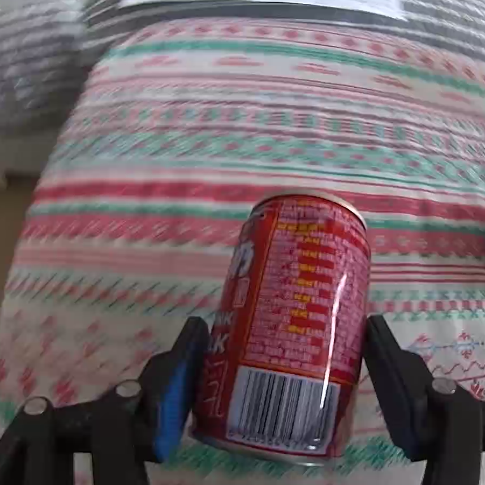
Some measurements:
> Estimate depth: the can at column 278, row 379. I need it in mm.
79 millimetres
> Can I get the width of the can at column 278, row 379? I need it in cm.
4.4 centimetres
